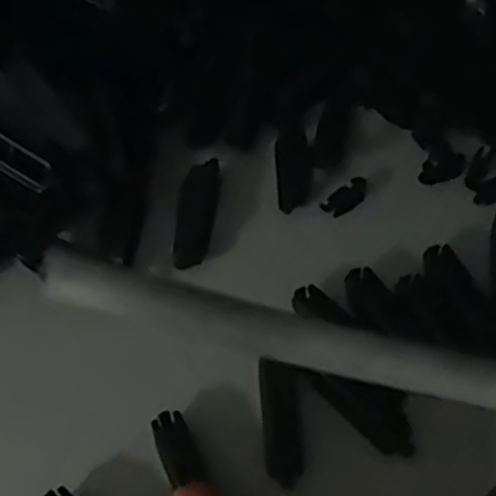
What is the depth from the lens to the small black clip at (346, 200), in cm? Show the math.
Edges: (323, 211), (366, 179)
True size across the view ≈ 3.1 cm
Size in the image = √((366 - 323)² + (211 - 179)²) = 54 px
Focal length ≈ 750 px
Depth = focal length × true size / size in the image = 750 × 3.1 / 54 = 43.1 cm
